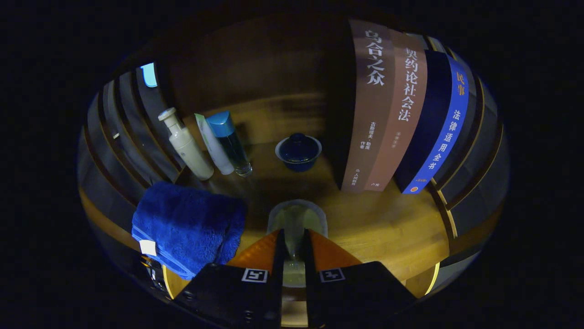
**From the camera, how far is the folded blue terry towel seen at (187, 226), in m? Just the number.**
0.133

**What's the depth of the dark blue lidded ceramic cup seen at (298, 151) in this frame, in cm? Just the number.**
22.6

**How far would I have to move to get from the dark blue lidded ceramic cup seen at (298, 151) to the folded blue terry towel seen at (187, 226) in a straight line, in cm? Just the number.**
19.8

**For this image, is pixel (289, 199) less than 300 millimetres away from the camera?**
Yes.

